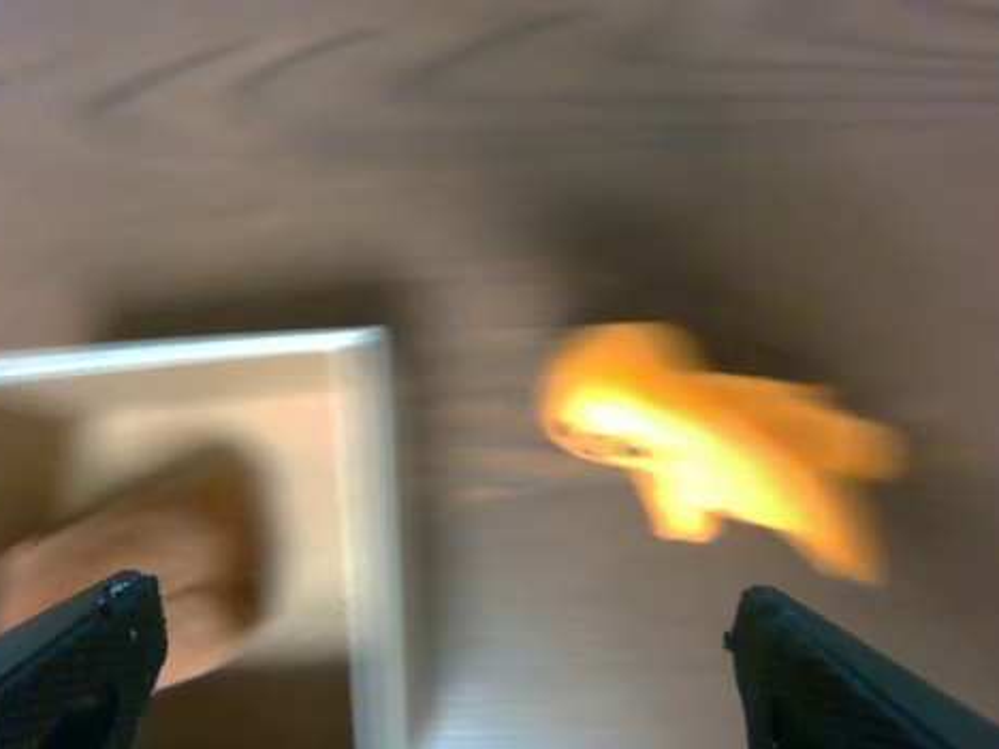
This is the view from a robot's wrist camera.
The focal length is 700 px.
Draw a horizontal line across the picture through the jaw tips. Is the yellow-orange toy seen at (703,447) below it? Nope.
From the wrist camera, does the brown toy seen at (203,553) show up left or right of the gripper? Hmm, left.
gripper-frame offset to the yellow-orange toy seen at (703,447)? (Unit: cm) The gripper should go 11.0 centimetres to the right, 7.7 centimetres down and 18.6 centimetres forward.
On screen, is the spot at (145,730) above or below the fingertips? The spot at (145,730) appears below the fingertips in the photo.
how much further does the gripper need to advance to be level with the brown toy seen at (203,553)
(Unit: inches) 6.3 inches from the fingertips.
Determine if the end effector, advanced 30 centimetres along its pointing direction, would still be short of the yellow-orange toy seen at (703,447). nope
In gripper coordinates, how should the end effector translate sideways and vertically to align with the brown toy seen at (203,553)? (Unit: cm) To center the brown toy seen at (203,553) on the tool axis, the gripper moves 10.0 centimetres to the left and 11.4 centimetres down.
